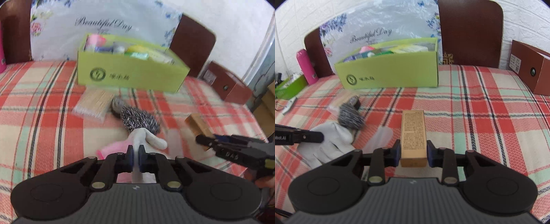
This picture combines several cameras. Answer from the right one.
Q1. What's the as-the-crow-flies distance from the spot at pixel (x=447, y=85) to the spot at pixel (x=428, y=79)? (Unit: inches)
A1. 1.9

Q2. Need to know the nearer one: the tan cardboard box near (x=413, y=132) or the spot at pixel (x=378, y=144).
A2. tan cardboard box near (x=413, y=132)

Q3. Next, the distance between the spot at pixel (x=444, y=201) and the tan cardboard box near (x=413, y=132). (Unit: inches)
A3. 4.0

Q4. From where the camera is, is the spot at pixel (x=444, y=201) the more distant one compared to the spot at pixel (x=340, y=90)?
A4. Nope.

Q5. whats closer to the camera the spot at pixel (x=433, y=30) or the spot at pixel (x=518, y=160)
A5. spot at pixel (x=518, y=160)

